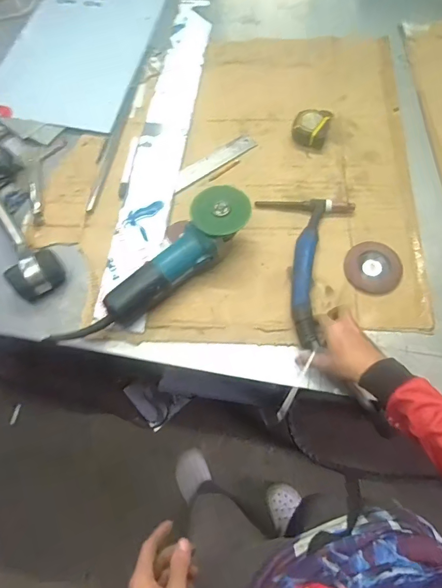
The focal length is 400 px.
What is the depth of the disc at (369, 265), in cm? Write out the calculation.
Opposite edges: (343, 268), (403, 268)
True span ≈ 10.3 cm
Span in the image = 403 − 343 = 60 px
Distance = focal length × true span ÷ span in the image = 400 × 10.3 ÷ 60 = 68.7 cm
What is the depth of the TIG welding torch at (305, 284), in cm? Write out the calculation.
Opposite edges: (342, 202), (304, 349)
True span ≈ 26.1 cm
Span in the image = √((342 − 304)² + (349 − 202)²) = 152 px
Distance = focal length × true span ÷ span in the image = 400 × 26.1 ÷ 152 = 68.7 cm
